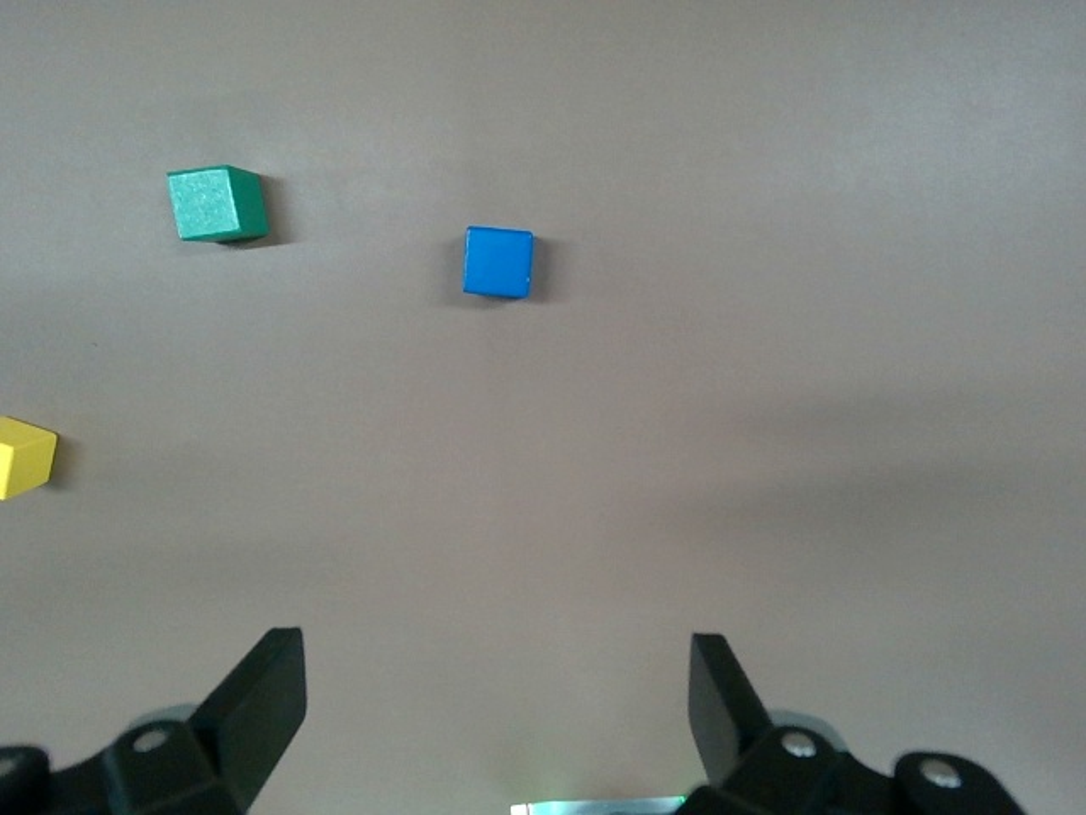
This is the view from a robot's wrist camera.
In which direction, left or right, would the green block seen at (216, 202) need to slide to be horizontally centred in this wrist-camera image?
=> Right
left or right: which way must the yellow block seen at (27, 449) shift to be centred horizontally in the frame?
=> Right
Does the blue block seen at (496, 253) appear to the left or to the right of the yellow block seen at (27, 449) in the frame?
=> Right
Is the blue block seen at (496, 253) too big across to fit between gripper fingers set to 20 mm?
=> Yep
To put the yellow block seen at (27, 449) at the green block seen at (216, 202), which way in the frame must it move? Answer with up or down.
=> Up
